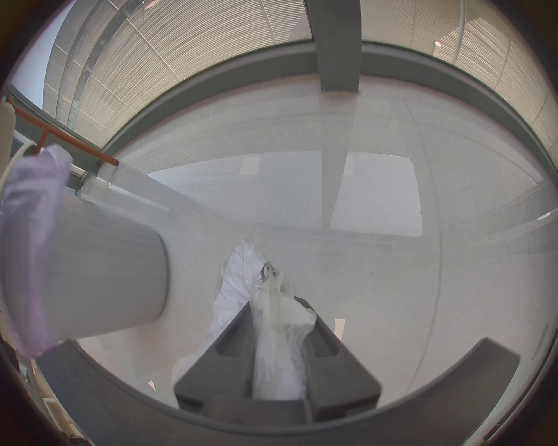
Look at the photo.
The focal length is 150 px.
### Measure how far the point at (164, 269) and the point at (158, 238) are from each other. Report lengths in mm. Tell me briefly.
About 65 millimetres, straight-line.

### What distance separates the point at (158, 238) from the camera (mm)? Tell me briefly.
Estimated at 221 millimetres.

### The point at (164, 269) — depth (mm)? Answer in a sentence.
I'd estimate 191 millimetres.

